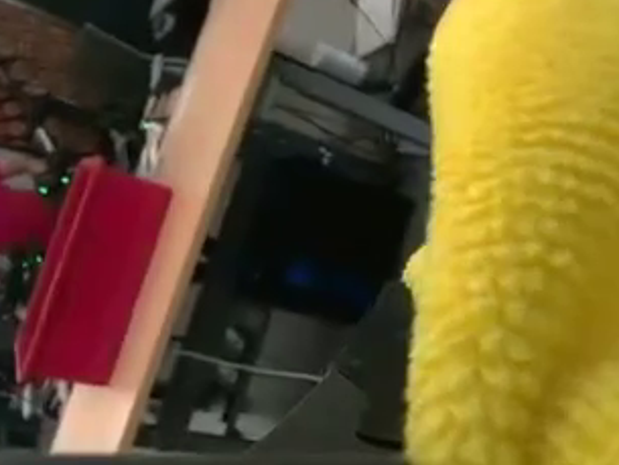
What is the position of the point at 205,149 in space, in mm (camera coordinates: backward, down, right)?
(-1847, -232, -282)

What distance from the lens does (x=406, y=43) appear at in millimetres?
2797

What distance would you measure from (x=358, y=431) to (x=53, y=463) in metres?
0.030

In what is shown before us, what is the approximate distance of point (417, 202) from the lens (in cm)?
249.5

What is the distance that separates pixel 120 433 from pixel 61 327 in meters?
0.365

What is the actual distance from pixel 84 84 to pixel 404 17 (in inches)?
56.97

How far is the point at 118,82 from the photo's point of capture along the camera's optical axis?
2998 mm

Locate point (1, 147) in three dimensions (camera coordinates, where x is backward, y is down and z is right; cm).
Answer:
(-296.7, -37.4, -132.7)

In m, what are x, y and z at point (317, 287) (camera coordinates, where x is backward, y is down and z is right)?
(-2.471, 0.201, 0.036)

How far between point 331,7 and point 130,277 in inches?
76.26

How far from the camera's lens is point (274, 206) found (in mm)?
2406

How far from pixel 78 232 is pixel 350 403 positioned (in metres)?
1.944

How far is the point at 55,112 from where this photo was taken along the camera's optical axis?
297.1cm

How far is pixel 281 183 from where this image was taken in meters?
2.399

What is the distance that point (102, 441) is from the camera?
6.108 feet

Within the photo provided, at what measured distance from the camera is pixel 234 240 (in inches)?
95.17

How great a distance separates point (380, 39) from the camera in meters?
2.867

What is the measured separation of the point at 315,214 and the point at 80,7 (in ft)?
4.675
